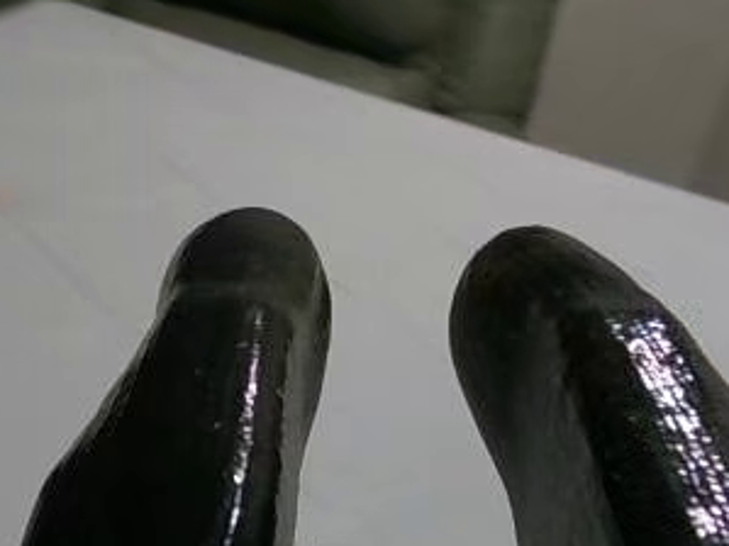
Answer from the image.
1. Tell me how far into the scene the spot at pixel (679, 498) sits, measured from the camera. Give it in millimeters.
64
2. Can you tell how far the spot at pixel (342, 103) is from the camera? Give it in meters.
0.761
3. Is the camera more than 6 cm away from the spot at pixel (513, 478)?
Yes
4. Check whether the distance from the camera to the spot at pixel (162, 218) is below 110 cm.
Yes
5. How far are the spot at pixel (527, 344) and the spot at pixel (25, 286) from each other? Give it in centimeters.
31.1
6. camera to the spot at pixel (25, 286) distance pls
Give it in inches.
14.3
